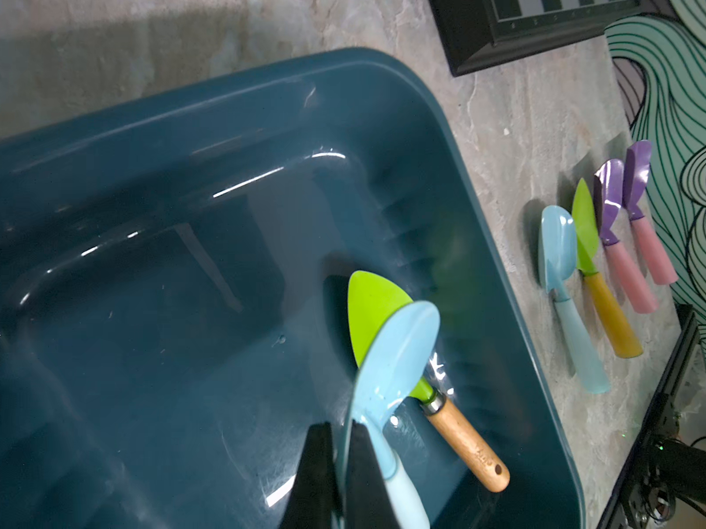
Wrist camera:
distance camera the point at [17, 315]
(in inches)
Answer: 4.7 inches
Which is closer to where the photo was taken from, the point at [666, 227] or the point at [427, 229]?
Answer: the point at [427, 229]
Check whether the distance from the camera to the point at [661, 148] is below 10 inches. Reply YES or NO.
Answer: NO
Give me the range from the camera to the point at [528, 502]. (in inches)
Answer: 9.7 inches
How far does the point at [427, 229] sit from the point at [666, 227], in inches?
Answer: 25.5 inches
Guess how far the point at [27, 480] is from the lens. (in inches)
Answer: 4.6 inches
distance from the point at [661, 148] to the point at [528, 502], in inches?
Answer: 23.5 inches
